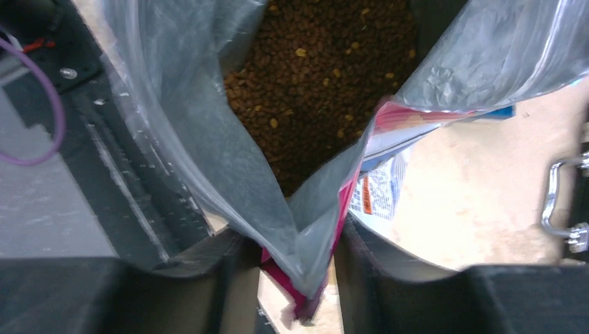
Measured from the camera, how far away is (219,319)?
0.079 meters

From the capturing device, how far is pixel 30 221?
366 mm

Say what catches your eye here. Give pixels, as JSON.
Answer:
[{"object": "kibble", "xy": [326, 76]}]

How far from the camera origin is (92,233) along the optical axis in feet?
1.204

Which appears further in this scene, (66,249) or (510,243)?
(510,243)

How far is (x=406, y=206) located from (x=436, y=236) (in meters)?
0.055

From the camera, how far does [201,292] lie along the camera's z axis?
6.4 cm

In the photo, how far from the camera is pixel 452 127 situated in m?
0.401

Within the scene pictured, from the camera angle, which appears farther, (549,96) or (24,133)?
(549,96)

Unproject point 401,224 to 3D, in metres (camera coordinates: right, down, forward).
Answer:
(0.131, 0.068, 0.387)

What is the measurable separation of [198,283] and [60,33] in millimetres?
476

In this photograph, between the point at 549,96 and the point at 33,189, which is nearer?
the point at 33,189

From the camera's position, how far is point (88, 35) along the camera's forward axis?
0.392 meters

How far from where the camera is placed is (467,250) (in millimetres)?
387

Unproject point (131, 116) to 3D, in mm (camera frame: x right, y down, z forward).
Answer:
(-217, -70, 385)

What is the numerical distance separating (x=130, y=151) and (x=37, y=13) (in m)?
0.192

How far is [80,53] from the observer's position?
0.384 metres

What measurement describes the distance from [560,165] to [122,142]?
22.61 inches
